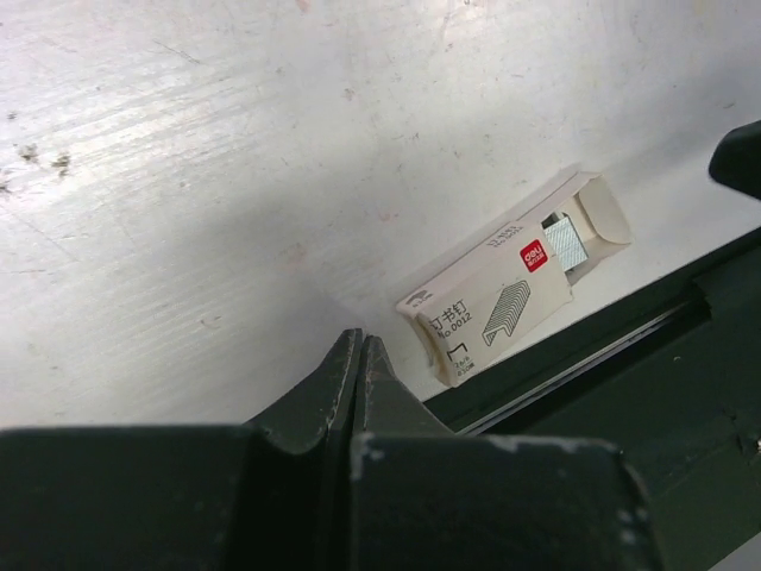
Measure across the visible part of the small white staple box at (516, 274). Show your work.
Physical size ≈ 3.2 cm
Endpoints: (487, 238), (549, 314)
Size in pixels = √((549 − 487)² + (314 − 238)²) = 98 px
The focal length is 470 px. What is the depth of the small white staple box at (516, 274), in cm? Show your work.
Distance = focal length × physical size / size in pixels = 470 × 3.2 / 98 = 15.3 cm
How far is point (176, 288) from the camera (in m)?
0.137
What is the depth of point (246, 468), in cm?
3.7
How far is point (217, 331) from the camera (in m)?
0.143
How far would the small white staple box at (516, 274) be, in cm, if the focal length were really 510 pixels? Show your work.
Distance = focal length × physical size / size in pixels = 510 × 3.2 / 98 = 16.7 cm
